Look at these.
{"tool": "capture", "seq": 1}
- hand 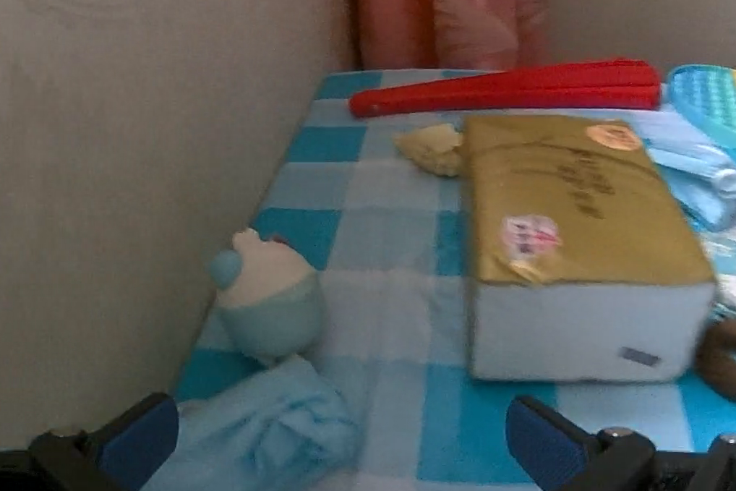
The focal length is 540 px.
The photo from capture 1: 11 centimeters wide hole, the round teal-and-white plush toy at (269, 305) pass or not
yes
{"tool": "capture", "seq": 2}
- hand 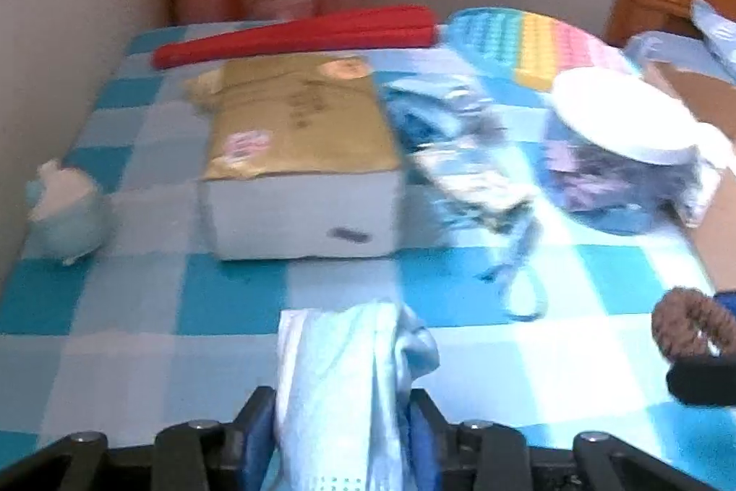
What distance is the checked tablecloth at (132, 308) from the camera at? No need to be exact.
26 centimeters
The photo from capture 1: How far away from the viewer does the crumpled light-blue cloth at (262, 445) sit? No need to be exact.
17 centimeters
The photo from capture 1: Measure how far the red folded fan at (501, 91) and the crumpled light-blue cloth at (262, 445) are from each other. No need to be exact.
35 centimeters
